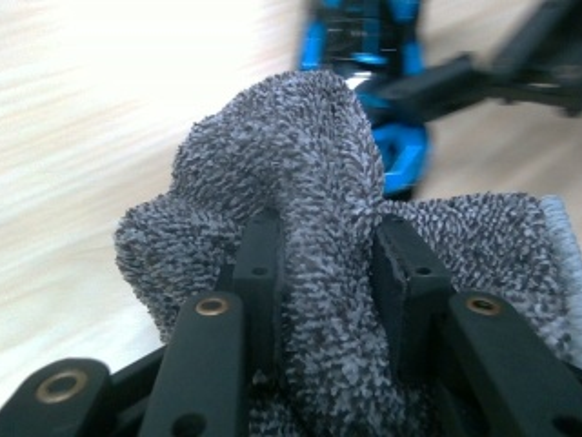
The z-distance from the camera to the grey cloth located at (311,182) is 0.091 metres.
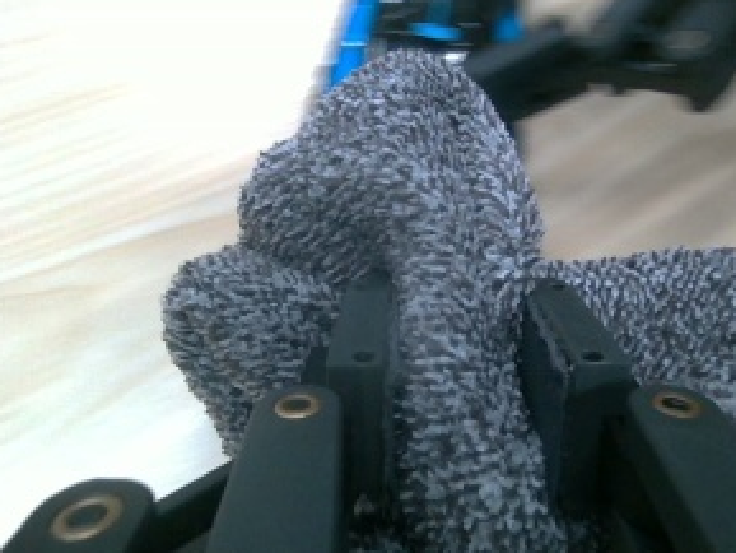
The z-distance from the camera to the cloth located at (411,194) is 0.091 metres.
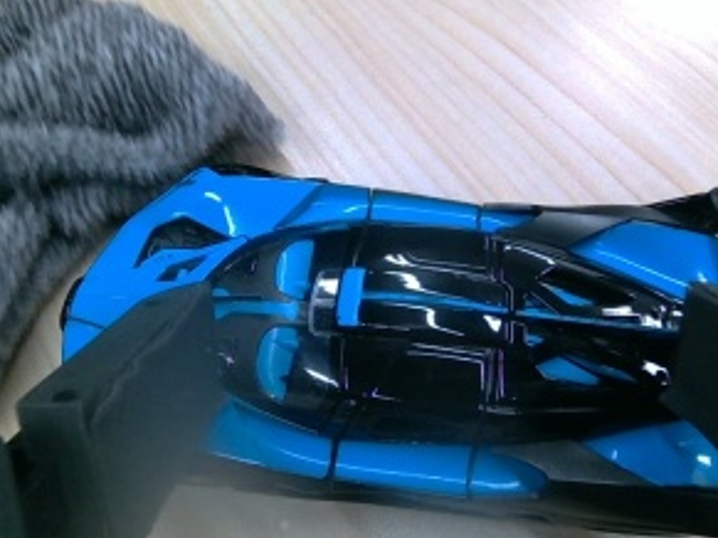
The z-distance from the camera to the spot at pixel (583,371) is 0.094 metres.
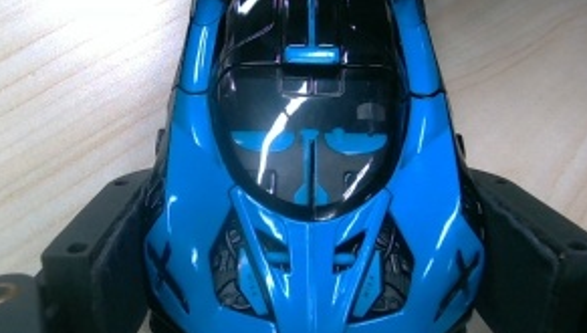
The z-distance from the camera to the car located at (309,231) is 0.077 metres.
